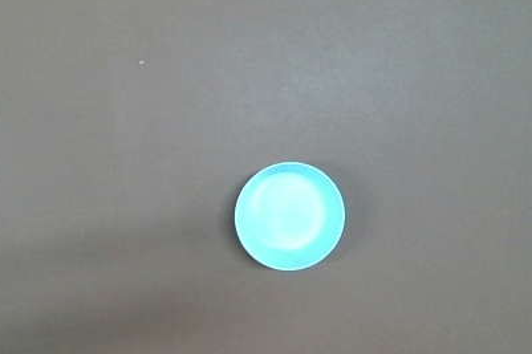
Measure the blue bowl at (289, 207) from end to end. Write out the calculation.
Physical size ~ 12.1 cm
Edge pixels: (235, 216), (344, 216)
Size in pixels = 344 - 235 = 109 px
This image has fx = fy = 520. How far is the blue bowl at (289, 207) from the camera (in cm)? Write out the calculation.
Distance from the camera = focal length * physical size / size in pixels = 520 * 12.1 / 109 = 57.7 cm
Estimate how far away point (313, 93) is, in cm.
57.8
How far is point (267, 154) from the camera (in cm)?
59.1
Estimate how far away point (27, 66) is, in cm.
59.3
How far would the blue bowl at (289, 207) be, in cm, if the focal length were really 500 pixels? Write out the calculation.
Distance from the camera = focal length * physical size / size in pixels = 500 * 12.1 / 109 = 55.5 cm
